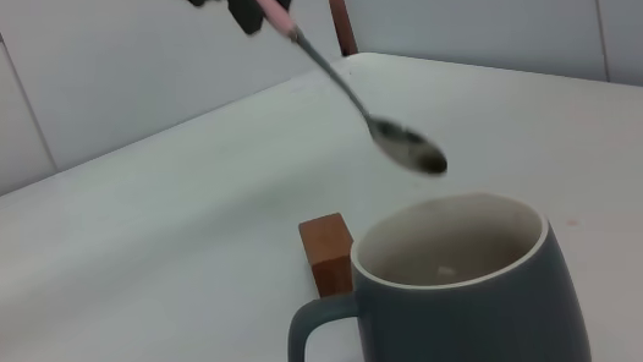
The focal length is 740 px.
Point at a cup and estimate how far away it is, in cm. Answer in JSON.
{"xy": [462, 302], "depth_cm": 28.6}
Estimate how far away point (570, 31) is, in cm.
68.2
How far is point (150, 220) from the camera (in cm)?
66.1
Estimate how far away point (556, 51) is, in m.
0.706
